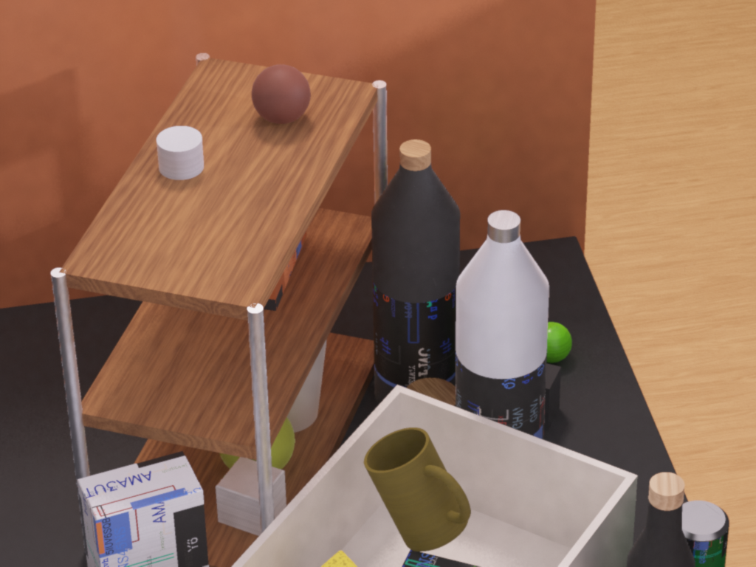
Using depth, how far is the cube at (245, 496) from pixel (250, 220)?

0.29 metres

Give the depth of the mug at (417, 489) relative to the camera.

2.23 metres

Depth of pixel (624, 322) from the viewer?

4.07 metres

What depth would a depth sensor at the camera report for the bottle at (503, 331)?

2.30 metres

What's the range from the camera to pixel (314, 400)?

2.48 metres

